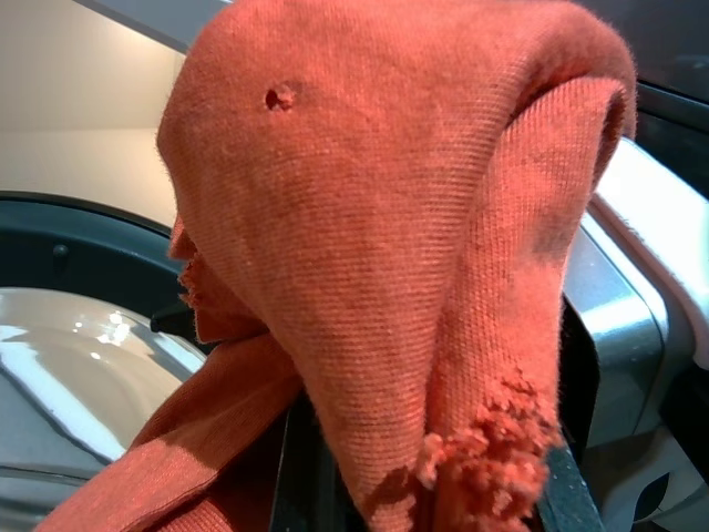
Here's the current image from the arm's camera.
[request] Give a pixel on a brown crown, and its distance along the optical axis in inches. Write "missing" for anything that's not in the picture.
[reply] missing
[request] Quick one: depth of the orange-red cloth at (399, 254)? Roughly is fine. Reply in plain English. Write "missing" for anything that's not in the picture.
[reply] The camera sees the orange-red cloth at (399, 254) at a depth of 2 inches.
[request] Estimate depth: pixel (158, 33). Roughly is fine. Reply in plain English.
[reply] The picture puts pixel (158, 33) at a depth of 13 inches.
